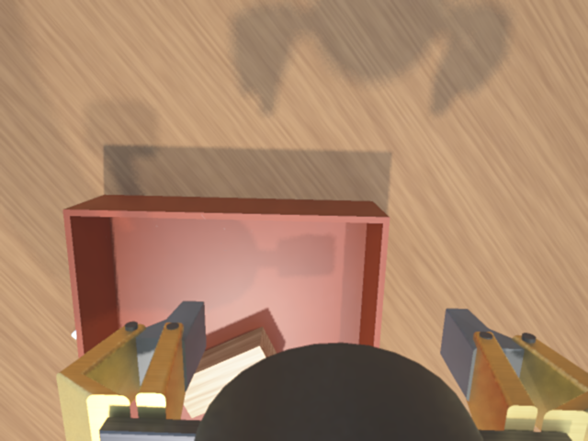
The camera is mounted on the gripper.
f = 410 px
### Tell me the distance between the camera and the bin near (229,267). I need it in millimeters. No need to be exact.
327

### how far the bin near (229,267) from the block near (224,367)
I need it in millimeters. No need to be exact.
77

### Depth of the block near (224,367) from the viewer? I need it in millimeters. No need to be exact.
313

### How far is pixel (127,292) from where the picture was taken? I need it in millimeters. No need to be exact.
332

